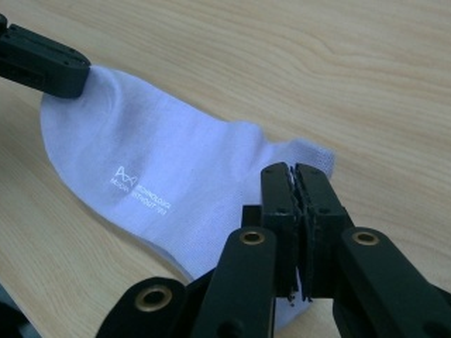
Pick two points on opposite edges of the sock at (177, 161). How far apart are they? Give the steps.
Real span ≈ 8.7 cm
Edge pixels: (146, 245), (197, 110)
Span in pixels = sqrt((197 - 146)^2 + (245 - 110)^2) = 144 px
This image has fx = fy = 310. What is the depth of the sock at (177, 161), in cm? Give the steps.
Depth = focal length * real span / span in pixels = 310 * 8.7 / 144 = 18.7 cm
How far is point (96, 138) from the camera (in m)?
0.183
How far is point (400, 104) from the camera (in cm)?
19.6
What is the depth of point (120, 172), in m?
0.181
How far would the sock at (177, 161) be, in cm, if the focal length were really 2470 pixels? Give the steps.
Depth = focal length * real span / span in pixels = 2470 * 8.7 / 144 = 149.2 cm
